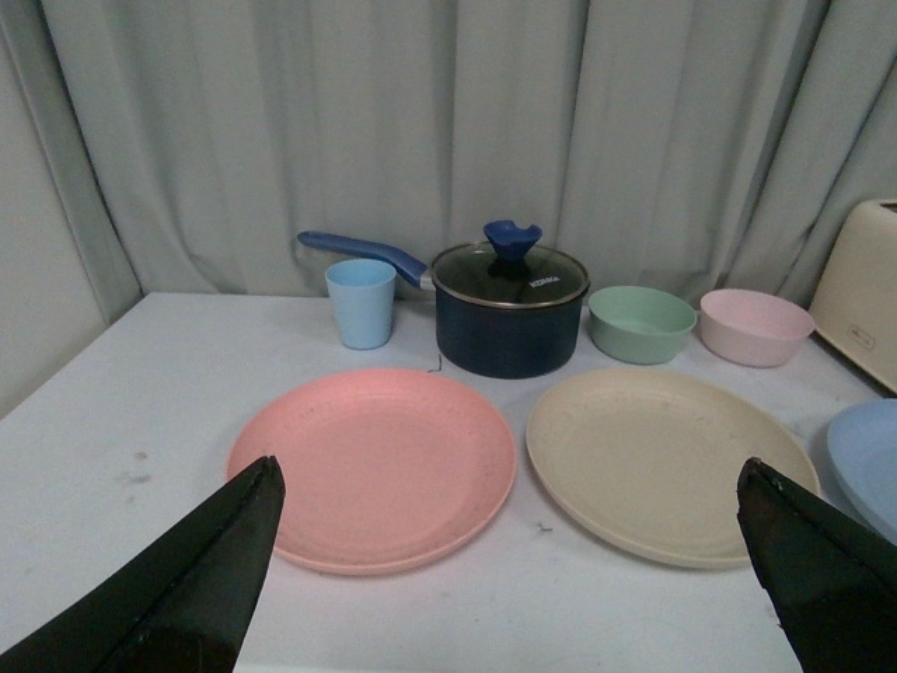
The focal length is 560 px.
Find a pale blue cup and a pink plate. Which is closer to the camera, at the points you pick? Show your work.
Pale blue cup: at (359, 283), depth ≈ 63.5 cm
Pink plate: at (397, 459), depth ≈ 46.9 cm
Comparison: 46.9 < 63.5
Closer to the camera: pink plate
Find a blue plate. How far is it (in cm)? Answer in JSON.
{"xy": [861, 431], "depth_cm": 49.8}
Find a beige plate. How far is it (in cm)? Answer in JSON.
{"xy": [639, 452], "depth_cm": 48.1}
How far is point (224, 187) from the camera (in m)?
0.628
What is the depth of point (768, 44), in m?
0.536
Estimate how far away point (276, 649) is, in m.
0.332
